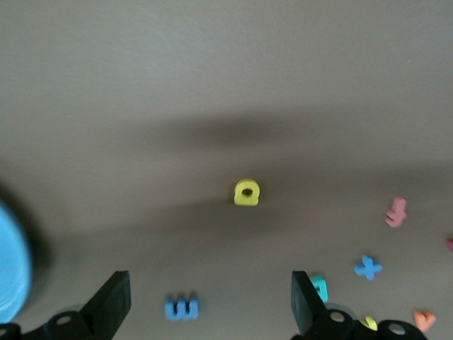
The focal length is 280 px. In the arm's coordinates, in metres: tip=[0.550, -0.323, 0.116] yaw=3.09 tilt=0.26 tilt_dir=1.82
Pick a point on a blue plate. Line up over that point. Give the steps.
Blue plate: at (16, 274)
Going straight down, the gripper lands at: (208, 195)
Offset right in the image ≈ -0.193 m
Offset up in the image ≈ -0.066 m
Image right, in the arm's axes = (cos(yaw), sin(yaw)) = (cos(3.09), sin(3.09)) = (-0.999, 0.052)
Image up, in the arm's axes = (-sin(yaw), cos(yaw)) = (-0.052, -0.999)
Move = offset right × image right + offset up × image up = -0.193 × (-0.999, 0.052) + (-0.066) × (-0.052, -0.999) = (0.196, 0.056) m
New position = tip + move = (0.550, -0.323) + (0.196, 0.056) = (0.746, -0.267) m
Distance to move = √(0.196² + 0.056²) = 0.204 m
Lined up already (within 0.02 m)? 0.204 ≥ 0.02, so no
